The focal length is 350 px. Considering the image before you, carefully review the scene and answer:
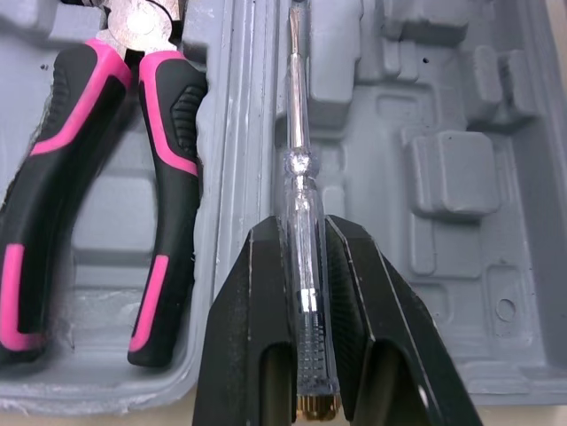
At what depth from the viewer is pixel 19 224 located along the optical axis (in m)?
0.095

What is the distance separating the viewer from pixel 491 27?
14.6cm

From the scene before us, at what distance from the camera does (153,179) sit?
4.60 inches

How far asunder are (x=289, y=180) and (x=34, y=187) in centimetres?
7.4

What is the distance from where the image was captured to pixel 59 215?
105 mm

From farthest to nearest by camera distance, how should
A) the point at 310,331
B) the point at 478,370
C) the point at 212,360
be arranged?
the point at 478,370 → the point at 310,331 → the point at 212,360

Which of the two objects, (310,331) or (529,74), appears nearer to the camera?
(310,331)

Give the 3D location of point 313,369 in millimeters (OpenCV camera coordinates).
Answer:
(6, 36, 80)

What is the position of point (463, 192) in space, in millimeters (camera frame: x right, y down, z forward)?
(59, -7, 114)

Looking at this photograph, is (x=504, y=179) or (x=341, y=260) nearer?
(x=341, y=260)

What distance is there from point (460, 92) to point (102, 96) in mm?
132

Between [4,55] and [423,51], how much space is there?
0.155 m

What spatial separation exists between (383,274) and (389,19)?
107mm

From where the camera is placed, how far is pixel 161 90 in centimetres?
11.3

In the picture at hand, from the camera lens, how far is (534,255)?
125 mm

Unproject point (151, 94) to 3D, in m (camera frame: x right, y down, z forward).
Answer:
(-0.043, -0.038, 0.112)

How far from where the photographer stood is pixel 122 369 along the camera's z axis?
0.099 meters

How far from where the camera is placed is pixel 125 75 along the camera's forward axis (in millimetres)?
116

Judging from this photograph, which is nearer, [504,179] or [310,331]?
[310,331]

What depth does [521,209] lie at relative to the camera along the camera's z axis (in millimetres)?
130

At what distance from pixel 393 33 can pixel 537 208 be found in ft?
0.277

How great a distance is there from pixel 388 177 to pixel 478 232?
0.125ft

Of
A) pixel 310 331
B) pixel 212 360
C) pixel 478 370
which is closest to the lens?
pixel 212 360
